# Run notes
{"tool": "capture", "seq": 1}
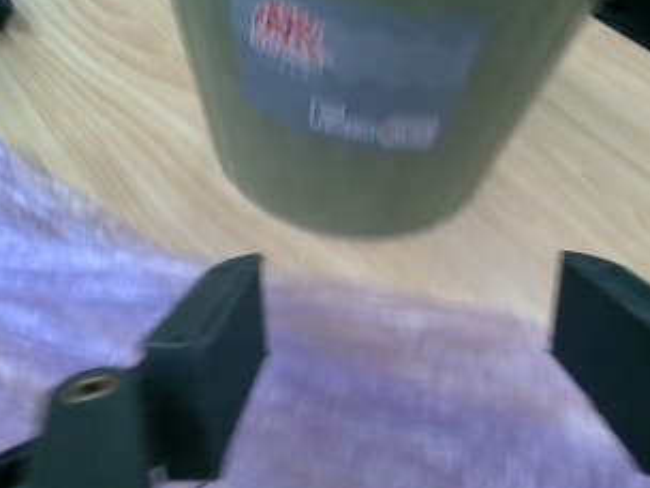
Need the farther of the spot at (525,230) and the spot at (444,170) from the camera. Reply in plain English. From the camera's viewpoint, the farther of the spot at (525,230) and the spot at (444,170) is the spot at (525,230).
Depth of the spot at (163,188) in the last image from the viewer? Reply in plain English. The depth at the spot at (163,188) in the last image is 9.5 in.
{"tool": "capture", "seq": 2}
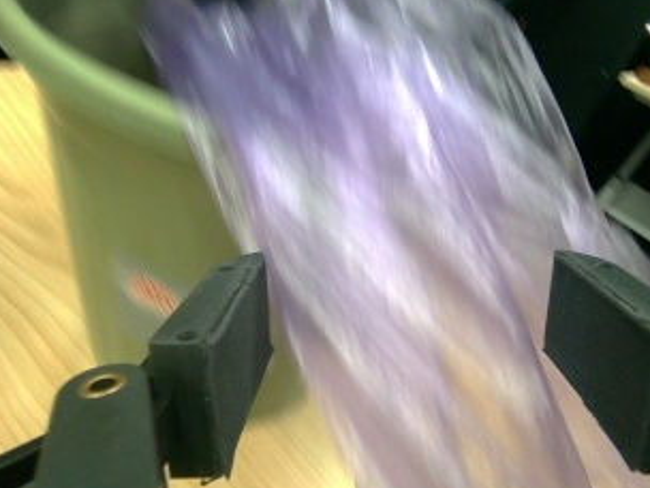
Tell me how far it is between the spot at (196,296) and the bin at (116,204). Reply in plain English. A straight line from the spot at (196,296) to the bin at (116,204) would be 4.3 in long.
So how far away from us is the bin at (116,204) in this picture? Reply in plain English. The distance between the lens and the bin at (116,204) is 6.9 in.
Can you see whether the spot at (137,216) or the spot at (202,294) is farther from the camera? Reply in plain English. Looking at the spot at (137,216) and the spot at (202,294), the one further back is the spot at (137,216).
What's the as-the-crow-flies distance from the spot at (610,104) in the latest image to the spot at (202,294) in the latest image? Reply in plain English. distance from the spot at (610,104) in the latest image to the spot at (202,294) in the latest image is roughly 68.3 in
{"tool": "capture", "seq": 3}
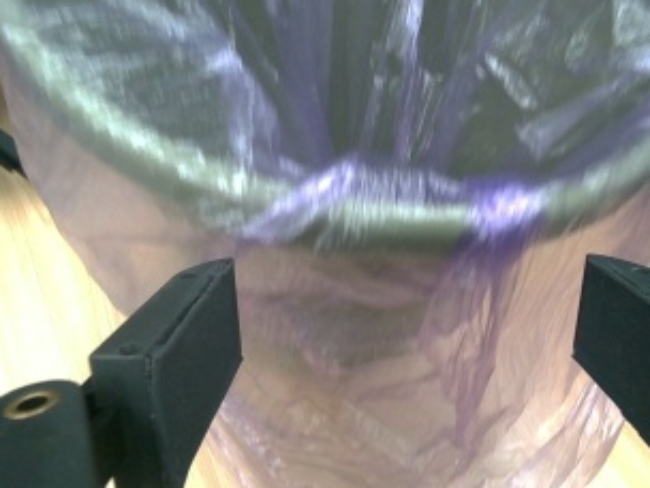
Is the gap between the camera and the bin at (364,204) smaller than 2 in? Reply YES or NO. NO
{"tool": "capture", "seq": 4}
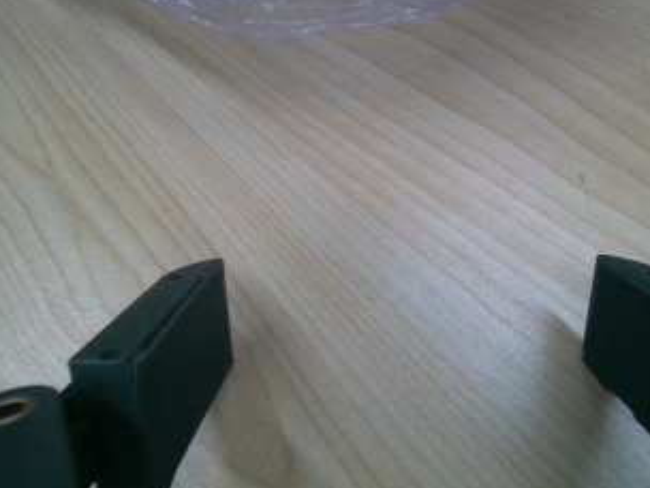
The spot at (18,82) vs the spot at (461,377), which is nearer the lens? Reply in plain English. In the comparison between the spot at (18,82) and the spot at (461,377), the closer to the camera is the spot at (461,377).
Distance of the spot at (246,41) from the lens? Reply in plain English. Relative to the camera, the spot at (246,41) sits at a depth of 6.2 in.
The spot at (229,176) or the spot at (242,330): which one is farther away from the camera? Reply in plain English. Looking at the spot at (229,176) and the spot at (242,330), the one further back is the spot at (229,176).
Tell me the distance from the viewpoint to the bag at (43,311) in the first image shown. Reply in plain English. Looking through the camera, the bag at (43,311) in the first image shown is about 7.6 in away.
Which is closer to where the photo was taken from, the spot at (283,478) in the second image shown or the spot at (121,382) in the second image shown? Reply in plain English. Comparing the spot at (283,478) in the second image shown with the spot at (121,382) in the second image shown, the nearer to the camera is the spot at (121,382) in the second image shown.
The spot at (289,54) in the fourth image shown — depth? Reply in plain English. The depth of the spot at (289,54) in the fourth image shown is 6.0 in.
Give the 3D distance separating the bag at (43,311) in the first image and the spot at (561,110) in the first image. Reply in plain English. Measured in 3D, the distance from the bag at (43,311) in the first image to the spot at (561,110) in the first image is 12.7 in.
